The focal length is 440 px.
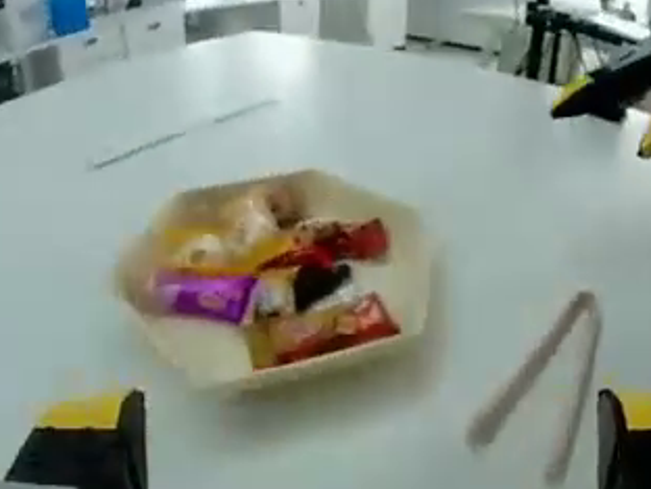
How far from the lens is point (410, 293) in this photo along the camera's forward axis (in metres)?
0.274

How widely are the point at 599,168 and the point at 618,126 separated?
20.5 cm

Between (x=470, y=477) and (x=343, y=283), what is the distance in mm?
149

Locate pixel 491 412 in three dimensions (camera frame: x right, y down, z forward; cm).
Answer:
(8.6, 9.1, 21.1)

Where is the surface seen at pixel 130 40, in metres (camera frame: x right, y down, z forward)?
(-1.134, -1.112, 2.131)

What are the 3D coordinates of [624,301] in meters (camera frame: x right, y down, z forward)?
(0.215, 0.047, 0.265)

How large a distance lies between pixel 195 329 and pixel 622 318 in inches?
11.16

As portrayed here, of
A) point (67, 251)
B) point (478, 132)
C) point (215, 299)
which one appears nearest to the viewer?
point (215, 299)

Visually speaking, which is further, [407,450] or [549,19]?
[549,19]

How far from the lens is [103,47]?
2.018 metres

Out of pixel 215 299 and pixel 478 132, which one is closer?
pixel 215 299

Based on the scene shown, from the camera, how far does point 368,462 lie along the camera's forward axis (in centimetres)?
19.4

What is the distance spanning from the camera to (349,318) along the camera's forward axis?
0.250 meters

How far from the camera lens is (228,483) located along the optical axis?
0.185 metres

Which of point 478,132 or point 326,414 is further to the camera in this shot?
point 478,132

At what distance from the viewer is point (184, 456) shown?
0.196 metres

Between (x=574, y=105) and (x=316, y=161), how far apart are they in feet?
0.881

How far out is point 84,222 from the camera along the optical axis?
37.4 cm

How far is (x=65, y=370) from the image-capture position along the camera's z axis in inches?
9.26

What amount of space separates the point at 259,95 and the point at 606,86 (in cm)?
52.6

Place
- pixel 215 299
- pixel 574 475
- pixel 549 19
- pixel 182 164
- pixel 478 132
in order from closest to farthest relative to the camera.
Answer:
pixel 574 475
pixel 215 299
pixel 182 164
pixel 478 132
pixel 549 19

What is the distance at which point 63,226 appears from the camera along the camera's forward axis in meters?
0.369

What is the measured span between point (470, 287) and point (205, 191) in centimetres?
21.7
